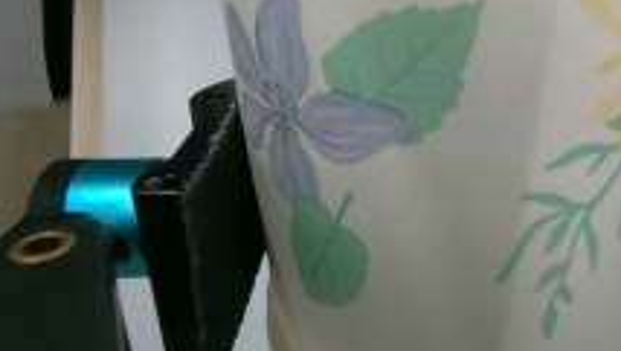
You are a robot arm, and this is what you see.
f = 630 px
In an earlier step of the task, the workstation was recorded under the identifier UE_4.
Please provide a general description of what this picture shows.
The picture shows a close view of a pale, curved object printed with purple flowers and green leaves, with a black gripper part and a shiny teal component against its left side.
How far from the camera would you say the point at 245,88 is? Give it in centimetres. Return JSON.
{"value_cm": 8.0}
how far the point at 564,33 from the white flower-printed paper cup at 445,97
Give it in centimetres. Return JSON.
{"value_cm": 1.4}
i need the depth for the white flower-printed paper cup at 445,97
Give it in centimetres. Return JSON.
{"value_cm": 6.4}
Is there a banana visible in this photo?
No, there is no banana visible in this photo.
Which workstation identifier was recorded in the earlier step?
The recorded workstation identifier was UE_4.
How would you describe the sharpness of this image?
Slightly blurry and soft.
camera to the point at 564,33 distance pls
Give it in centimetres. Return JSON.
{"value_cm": 6.1}
